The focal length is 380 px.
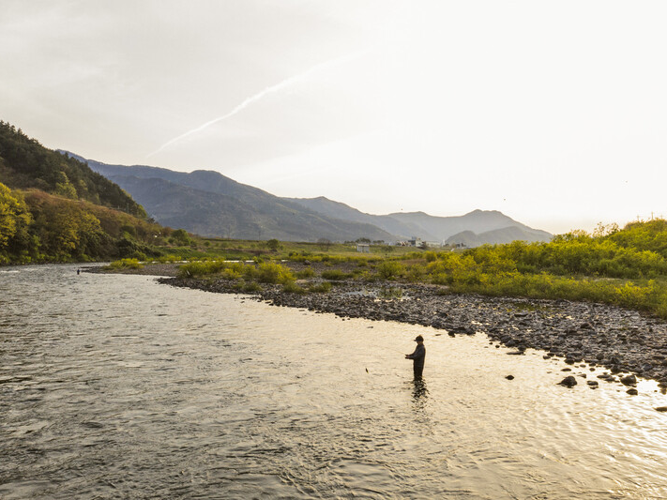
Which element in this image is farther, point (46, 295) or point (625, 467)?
point (46, 295)

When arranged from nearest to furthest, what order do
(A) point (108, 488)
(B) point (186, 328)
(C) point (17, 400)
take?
(A) point (108, 488), (C) point (17, 400), (B) point (186, 328)

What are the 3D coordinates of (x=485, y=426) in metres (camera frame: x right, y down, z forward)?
(4.26, 4.95, 10.57)

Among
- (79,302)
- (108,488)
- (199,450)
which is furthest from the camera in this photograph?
(79,302)

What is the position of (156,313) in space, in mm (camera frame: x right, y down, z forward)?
(-13048, 4735, 28507)

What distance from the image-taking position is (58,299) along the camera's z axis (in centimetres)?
3481

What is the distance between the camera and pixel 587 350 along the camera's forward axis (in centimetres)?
1687

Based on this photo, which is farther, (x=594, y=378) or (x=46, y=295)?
(x=46, y=295)

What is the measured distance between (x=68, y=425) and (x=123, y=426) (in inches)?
59.4

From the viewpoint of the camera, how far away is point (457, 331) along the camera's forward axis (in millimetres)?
21813

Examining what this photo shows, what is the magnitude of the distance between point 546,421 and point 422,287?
32435 millimetres

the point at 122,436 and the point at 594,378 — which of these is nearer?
the point at 122,436

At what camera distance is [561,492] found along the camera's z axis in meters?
7.62

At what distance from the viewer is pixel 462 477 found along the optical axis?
824 centimetres

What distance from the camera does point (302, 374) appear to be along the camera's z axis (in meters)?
15.2

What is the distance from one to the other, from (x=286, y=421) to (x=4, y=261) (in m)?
95.4

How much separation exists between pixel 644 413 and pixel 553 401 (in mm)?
2315

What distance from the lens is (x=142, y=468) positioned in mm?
8634

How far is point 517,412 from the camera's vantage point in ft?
37.5

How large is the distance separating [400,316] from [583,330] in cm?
1074

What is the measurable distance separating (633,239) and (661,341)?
36841 millimetres

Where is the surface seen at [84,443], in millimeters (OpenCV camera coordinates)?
(-6221, 4854, 9733)

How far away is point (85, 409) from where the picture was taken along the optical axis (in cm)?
1180
